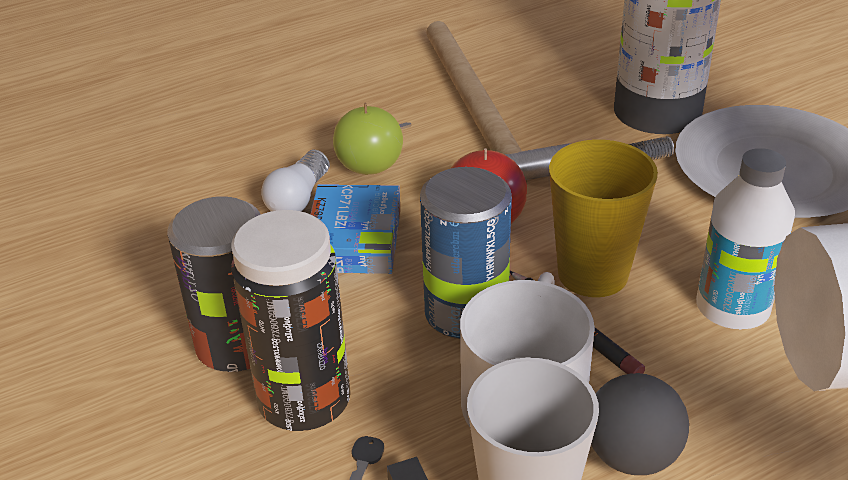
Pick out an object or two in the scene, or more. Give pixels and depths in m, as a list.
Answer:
- bulb [294, 182]: 0.902 m
- jar [291, 318]: 0.657 m

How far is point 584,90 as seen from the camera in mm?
1081

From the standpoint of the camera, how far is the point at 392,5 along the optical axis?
4.092ft

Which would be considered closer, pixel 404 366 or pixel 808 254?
pixel 808 254

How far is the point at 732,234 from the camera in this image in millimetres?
749

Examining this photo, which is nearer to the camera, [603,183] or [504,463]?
[504,463]

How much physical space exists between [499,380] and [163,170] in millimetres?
491

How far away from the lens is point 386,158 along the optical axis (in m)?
0.945

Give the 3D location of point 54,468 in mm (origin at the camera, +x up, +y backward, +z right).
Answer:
(-157, -712, -255)

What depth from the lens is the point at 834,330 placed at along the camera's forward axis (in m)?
0.475

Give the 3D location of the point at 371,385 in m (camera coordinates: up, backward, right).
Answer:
(-0.108, -0.764, -0.039)

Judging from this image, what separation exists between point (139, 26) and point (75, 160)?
27.9 cm

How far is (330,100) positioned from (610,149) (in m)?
0.366

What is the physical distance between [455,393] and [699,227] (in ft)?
0.939

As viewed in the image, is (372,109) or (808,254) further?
(372,109)

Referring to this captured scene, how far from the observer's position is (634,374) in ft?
2.238

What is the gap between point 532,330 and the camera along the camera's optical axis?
0.757 m

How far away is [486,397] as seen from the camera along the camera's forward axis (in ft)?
2.050
